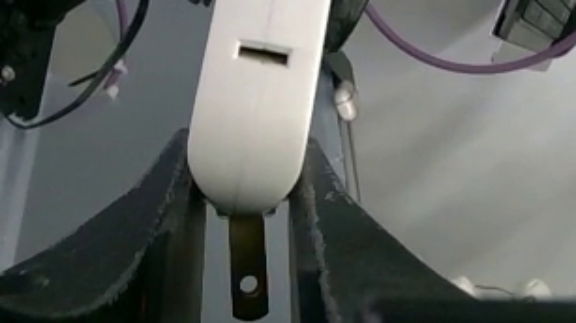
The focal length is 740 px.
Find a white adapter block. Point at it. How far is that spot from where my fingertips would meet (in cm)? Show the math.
Where the fingertips would meet: pixel (253, 148), depth ~ 14.9 cm
White adapter block: pixel (250, 130), depth ~ 10.5 cm
Ahead = object depth - fingertip depth = 10.5 - 14.9 = -4.4 cm
Right of the fingertips ~ 0.1 cm
Down from the fingertips ~ -0.8 cm
Straight-line distance = sqrt(ahead**2 + right**2 + down**2) = sqrt((-4.4)**2 + 0.1**2 + (-0.8)**2) = 4.5 cm
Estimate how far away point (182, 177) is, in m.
0.113
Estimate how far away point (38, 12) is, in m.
0.499
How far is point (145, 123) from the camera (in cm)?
60.1
